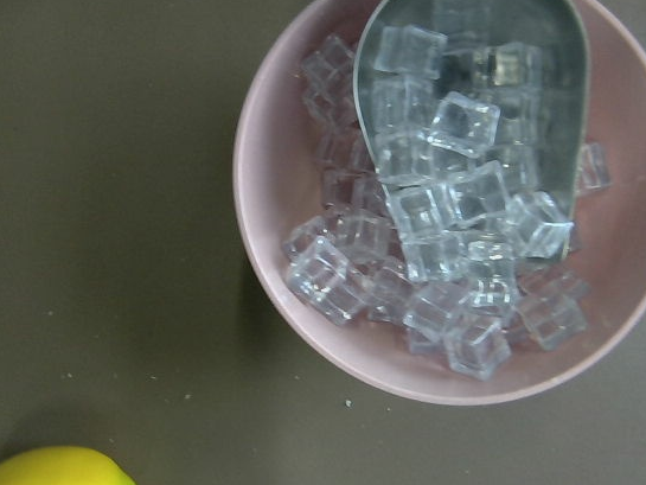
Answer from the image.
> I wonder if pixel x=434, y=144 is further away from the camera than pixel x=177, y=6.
nope
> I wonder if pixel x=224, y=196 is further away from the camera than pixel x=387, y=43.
yep
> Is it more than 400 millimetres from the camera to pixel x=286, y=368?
nope
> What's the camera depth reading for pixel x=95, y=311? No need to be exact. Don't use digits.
three hundred thirty-nine millimetres
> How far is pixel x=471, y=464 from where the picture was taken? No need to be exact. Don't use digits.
three hundred forty-one millimetres
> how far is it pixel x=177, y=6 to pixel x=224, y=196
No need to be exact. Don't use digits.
one hundred twenty-one millimetres
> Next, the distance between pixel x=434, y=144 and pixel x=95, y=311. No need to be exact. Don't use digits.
two hundred twenty-nine millimetres
